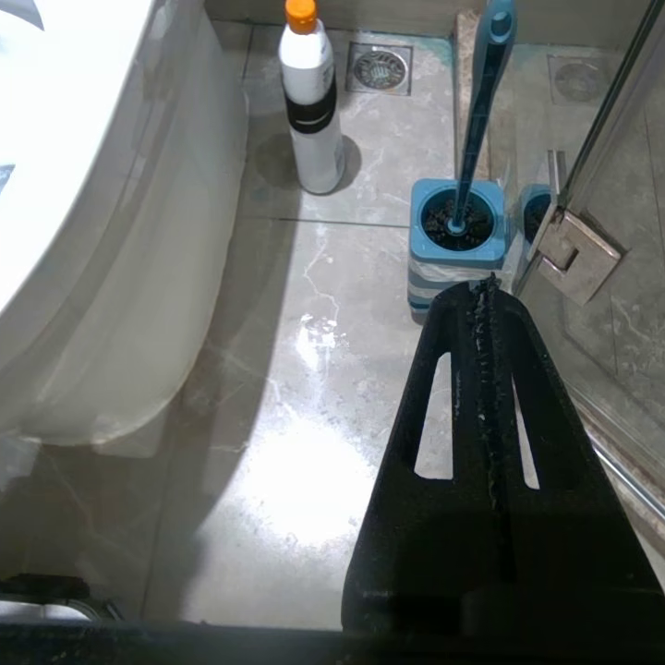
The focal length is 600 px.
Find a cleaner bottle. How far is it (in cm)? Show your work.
Pixel: (311, 102)
Edge pixels: (284, 99), (337, 92)
Span in pixels = sqrt((337 - 284)**2 + (99 - 92)**2) = 53 px
Actual span ~ 6.2 cm
Depth = focal length * actual span / span in pixels = 600 * 6.2 / 53 = 70.2 cm
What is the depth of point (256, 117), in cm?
87.6
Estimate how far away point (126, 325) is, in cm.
53.2
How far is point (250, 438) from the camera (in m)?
0.705
